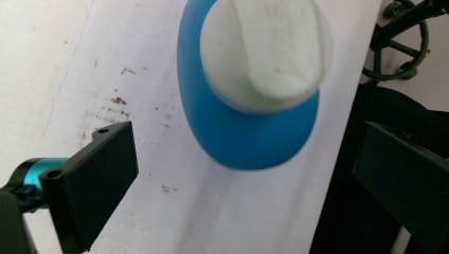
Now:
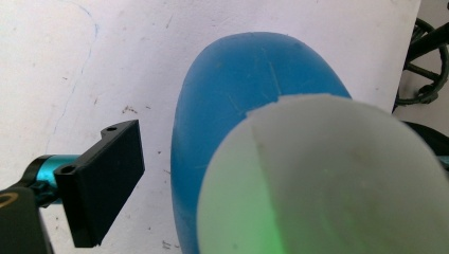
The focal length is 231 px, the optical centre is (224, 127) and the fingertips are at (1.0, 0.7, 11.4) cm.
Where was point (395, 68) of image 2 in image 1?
[366, 32]
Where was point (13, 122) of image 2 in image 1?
[18, 82]
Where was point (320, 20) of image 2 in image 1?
out of view
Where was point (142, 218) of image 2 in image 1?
[143, 166]
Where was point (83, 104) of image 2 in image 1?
[83, 66]
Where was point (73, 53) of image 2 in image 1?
[72, 18]
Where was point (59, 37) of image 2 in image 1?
[58, 3]
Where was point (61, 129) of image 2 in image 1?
[65, 89]
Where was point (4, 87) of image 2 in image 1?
[7, 50]
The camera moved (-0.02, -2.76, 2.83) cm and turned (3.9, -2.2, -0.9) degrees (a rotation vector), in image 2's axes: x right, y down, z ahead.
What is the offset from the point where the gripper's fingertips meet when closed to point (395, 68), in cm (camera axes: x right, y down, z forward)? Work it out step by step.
Same point in image 1: (366, 32)
Lens distortion: small
Without the rotation = (366, 32) rotated by (-3.9, 2.2, 0.9) degrees = (376, 50)
Disparity in x = 376 - 395 = -19 px
Pixels from centre = 376 - 224 = 152 px
Depth = (focal length × move right - pixels from centre × move ahead) / disparity = (231 × (-0.02) - 152 × 2.83) / (-19) = (-4.62 - 430.16) / (-19) = -434.78 / (-19) = 22.9 cm
Right of the camera ≈ 17.2 cm
Down from the camera ≈ -5.9 cm
From the fingertips = (right, down, depth) - fingertips = (17.2, -5.9, 22.9) - (1.0, 0.7, 11.4) = (16.2, -6.6, 11.5) cm
Would closing now pinch that exact spot? no
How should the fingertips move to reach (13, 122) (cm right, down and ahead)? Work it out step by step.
Same point in image 1: (18, 82)
Lens distortion: small
Without the rotation = (18, 82) rotated by (-3.9, 2.2, 0.9) degrees = (36, 96)
Disparity in y = 96 - 122 = -26 px
Pixels from centre = 96 - 127 = -31 px
Depth = (focal length × move down - pixels from centre × move ahead) / disparity = (231 × (-2.76) - (-31) × 2.83) / (-26) = (-637.56 - (-87.73)) / (-26) = -549.83 / (-26) = 21.1 cm
Right of the camera ≈ -19.5 cm
Down from the camera ≈ -0.4 cm
From the fingertips = (right, down, depth) - fingertips = (-19.5, -0.4, 21.1) - (1.0, 0.7, 11.4) = (-20.5, -1.1, 9.7) cm
Would closing now pinch that exact spot? no
